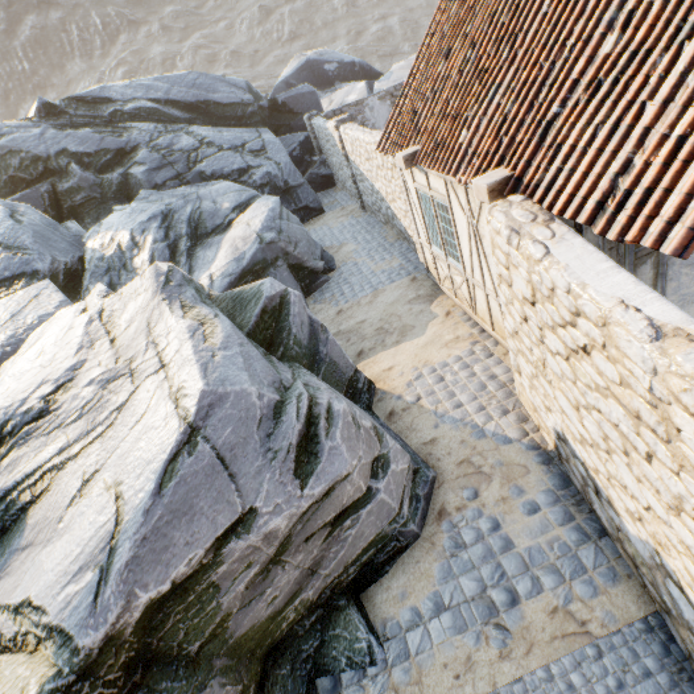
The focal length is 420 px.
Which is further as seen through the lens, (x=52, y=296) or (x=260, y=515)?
(x=52, y=296)

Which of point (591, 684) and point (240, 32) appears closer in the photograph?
point (591, 684)

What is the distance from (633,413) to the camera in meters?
2.99

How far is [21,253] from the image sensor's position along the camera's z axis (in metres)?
9.55

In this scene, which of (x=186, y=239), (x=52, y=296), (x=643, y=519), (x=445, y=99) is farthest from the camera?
(x=186, y=239)

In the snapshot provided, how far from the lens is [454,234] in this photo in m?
7.25

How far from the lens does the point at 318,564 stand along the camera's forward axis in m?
4.27

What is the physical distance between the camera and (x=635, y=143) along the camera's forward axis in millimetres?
3537

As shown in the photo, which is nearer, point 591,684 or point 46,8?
point 591,684

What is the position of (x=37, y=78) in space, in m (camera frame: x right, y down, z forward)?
(-47.30, -41.17, 64.82)

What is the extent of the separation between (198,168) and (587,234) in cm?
1536

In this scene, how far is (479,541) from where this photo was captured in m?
4.92

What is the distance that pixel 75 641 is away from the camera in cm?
294

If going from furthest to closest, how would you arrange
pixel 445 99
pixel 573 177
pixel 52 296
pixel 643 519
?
1. pixel 52 296
2. pixel 445 99
3. pixel 573 177
4. pixel 643 519

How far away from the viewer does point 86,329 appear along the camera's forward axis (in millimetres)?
5391

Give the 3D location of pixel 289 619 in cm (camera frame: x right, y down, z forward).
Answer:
(-56, 268, 424)

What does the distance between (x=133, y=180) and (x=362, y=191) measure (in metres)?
8.40

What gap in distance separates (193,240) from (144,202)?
10.4 ft

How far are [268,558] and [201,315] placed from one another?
8.92ft

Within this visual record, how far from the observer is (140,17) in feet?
229

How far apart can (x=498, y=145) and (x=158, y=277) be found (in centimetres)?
470

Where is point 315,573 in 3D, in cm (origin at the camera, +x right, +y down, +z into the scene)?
(-30, 225, 428)

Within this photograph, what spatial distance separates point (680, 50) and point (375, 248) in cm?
949
